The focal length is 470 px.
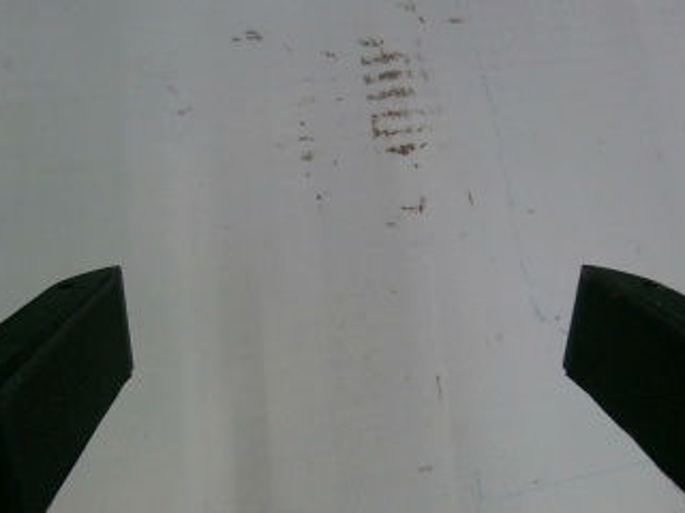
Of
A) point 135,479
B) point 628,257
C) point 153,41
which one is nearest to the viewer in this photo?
point 135,479

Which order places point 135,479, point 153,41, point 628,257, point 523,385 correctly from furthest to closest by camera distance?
1. point 628,257
2. point 523,385
3. point 153,41
4. point 135,479

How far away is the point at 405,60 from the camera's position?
0.901 ft

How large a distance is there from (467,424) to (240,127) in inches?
7.71

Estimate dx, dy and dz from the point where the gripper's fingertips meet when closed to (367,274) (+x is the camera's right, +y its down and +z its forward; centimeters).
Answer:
(1.3, 0.3, 13.4)

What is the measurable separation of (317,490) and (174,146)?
184 millimetres

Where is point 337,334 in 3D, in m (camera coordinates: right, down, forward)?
(-0.003, 0.040, 0.237)

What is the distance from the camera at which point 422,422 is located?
0.24 m

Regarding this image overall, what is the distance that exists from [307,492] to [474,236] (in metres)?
0.16

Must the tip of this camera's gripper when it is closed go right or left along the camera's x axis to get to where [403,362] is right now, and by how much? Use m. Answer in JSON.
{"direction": "right", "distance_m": 0.031}

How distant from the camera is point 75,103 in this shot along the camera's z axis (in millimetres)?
221

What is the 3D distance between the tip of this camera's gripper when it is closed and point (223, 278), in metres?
0.13

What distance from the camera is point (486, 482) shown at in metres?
0.24

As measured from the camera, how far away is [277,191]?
24.1cm

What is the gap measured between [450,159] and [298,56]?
0.339 feet

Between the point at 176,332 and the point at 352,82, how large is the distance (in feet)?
0.54

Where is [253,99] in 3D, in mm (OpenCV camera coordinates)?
(-48, -84, 246)

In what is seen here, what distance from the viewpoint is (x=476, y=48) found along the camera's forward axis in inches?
11.39

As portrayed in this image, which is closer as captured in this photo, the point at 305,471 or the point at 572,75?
the point at 305,471

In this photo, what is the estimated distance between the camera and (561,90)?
0.30 meters

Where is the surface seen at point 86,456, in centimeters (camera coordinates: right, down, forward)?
(-11.4, 8.9, 19.8)

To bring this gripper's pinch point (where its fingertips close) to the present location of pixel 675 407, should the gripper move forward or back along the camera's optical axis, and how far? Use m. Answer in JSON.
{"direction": "back", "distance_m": 0.037}

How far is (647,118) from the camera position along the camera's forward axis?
31.6 cm

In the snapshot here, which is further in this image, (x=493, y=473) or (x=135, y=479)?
(x=493, y=473)

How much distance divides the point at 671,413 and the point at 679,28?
14.35 inches

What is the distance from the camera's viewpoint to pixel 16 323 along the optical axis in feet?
0.22

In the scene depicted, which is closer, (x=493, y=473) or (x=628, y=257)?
(x=493, y=473)
